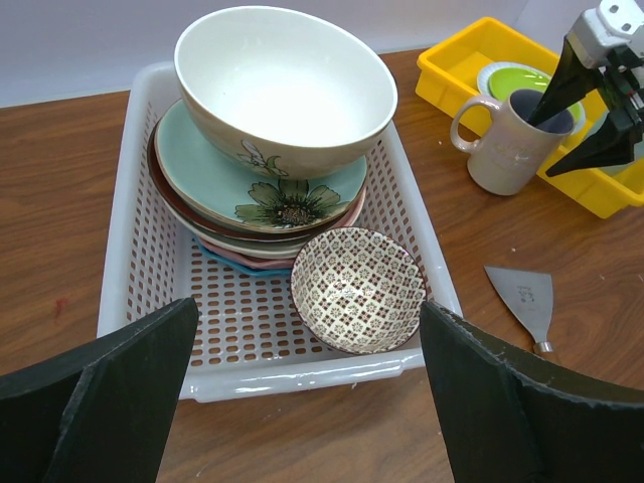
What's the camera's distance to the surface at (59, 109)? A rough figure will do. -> 49 centimeters
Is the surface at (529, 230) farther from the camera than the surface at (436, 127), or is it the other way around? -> The surface at (436, 127)
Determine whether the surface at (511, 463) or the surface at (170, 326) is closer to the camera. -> The surface at (511, 463)
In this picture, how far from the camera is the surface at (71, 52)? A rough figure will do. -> 50 centimeters
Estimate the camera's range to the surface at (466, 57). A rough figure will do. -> 72 centimeters
